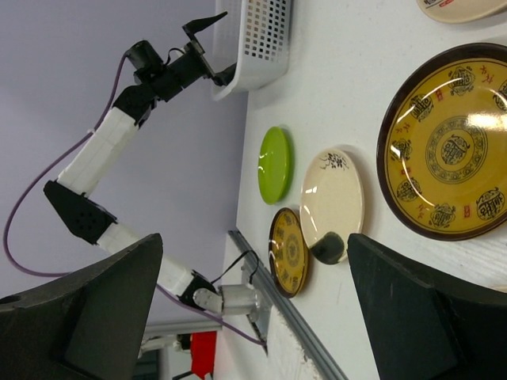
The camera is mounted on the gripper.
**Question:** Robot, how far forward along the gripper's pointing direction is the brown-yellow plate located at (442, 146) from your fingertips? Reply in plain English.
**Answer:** The axial distance from the jaws to the brown-yellow plate located at (442, 146) is 120 mm.

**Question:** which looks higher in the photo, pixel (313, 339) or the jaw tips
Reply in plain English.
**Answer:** The jaw tips are higher in the photo.

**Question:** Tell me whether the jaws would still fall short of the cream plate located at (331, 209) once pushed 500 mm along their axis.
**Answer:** No.

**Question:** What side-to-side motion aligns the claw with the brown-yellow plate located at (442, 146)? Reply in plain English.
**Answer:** In the left-right direction, the brown-yellow plate located at (442, 146) is displaced from the claw by 159 mm to the right.

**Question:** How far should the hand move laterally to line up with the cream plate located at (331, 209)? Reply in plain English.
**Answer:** Measured sideways from the fingers, the position of the cream plate located at (331, 209) is 104 mm to the right.

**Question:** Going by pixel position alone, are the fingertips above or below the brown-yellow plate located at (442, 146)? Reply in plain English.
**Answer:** In the image, the fingertips are below the brown-yellow plate located at (442, 146).

